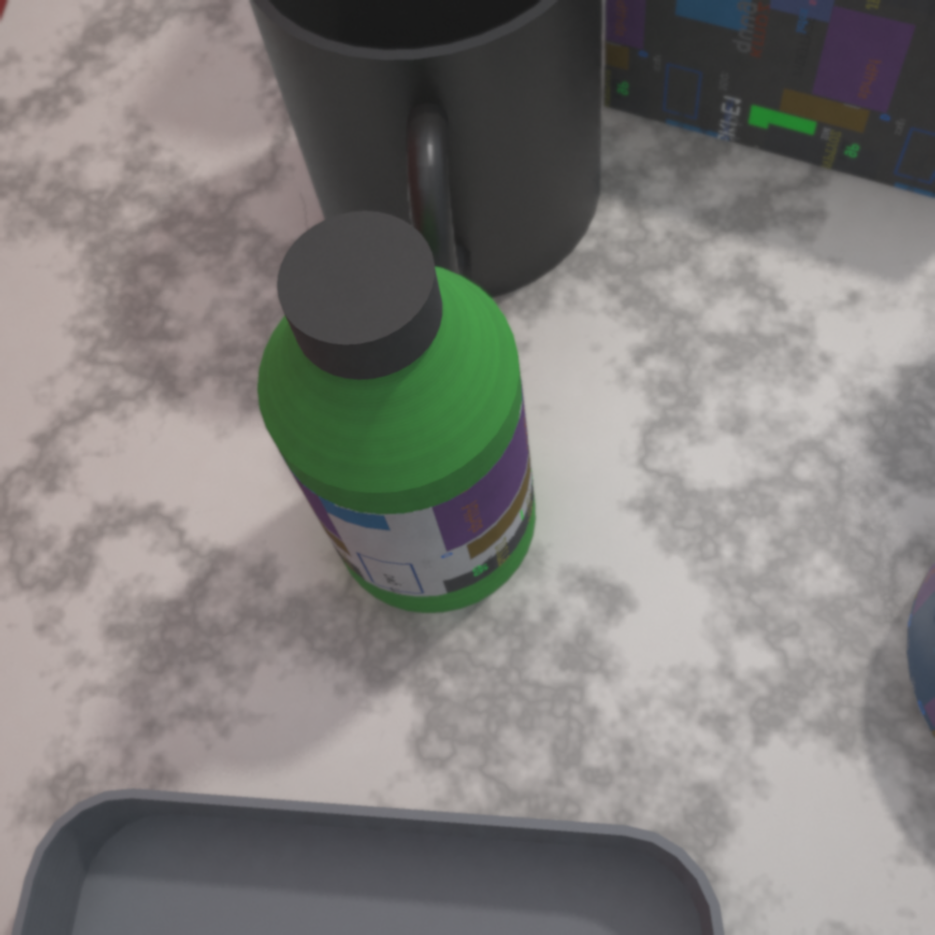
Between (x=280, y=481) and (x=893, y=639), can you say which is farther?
(x=280, y=481)

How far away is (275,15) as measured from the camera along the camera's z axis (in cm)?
26.3

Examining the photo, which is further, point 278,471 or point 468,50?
point 278,471

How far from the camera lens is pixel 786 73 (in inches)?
12.74

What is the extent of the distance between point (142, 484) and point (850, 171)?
23.7cm

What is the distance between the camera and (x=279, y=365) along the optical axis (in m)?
0.230

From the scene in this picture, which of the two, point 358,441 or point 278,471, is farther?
point 278,471

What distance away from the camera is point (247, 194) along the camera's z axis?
37.0 centimetres

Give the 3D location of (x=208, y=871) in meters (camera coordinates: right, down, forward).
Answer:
(-0.064, 0.100, 0.275)

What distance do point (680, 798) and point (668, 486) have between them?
0.277 ft

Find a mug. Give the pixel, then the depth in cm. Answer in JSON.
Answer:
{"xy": [464, 93], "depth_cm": 26.4}

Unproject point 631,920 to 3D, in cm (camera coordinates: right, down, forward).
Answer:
(3.9, 10.6, 26.1)

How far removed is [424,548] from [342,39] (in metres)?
0.175

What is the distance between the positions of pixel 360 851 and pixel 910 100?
252 mm

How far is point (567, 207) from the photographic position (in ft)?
1.065

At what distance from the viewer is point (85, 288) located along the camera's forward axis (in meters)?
0.360

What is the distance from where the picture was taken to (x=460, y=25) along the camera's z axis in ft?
1.167

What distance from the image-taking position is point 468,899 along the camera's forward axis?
26.6cm
